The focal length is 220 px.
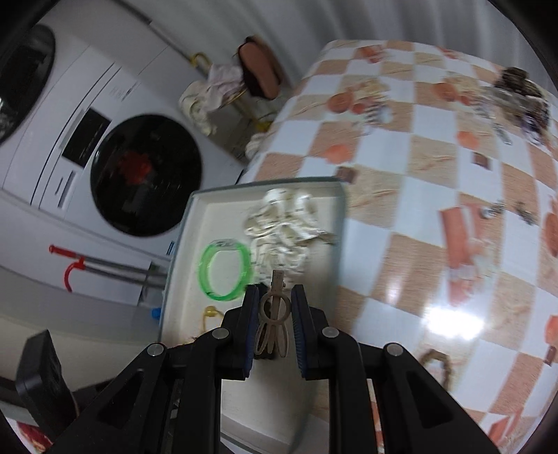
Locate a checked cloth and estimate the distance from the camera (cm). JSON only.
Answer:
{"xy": [436, 196], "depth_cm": 16.9}

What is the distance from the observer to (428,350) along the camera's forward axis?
0.435 ft

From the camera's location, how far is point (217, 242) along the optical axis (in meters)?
0.26

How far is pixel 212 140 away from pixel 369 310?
3.181 ft

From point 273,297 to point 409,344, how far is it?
0.13 metres

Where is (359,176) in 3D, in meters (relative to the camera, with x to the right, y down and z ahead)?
(0.095, -0.069, 0.218)

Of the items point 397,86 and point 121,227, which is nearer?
point 397,86

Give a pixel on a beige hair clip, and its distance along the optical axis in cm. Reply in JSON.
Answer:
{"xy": [274, 314], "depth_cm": 12.7}

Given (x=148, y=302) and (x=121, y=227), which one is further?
(x=148, y=302)

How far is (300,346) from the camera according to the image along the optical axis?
7.7cm

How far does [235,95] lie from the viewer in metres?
0.65

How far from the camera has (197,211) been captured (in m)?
0.30

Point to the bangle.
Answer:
(225, 272)

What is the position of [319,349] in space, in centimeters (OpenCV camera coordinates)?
(1.8, 4.3, 7.3)

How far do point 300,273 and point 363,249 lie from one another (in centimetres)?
6.5

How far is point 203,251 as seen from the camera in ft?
0.88

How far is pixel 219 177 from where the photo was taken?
1.01 metres

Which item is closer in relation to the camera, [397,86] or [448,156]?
[448,156]

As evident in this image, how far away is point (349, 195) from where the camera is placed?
21.8cm

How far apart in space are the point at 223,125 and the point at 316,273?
1208 millimetres
